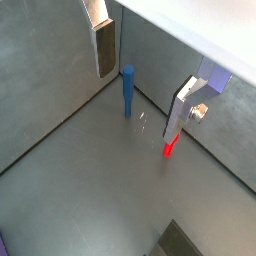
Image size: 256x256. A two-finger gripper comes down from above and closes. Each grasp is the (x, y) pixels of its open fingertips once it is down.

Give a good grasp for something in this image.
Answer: [[117, 85], [138, 85]]

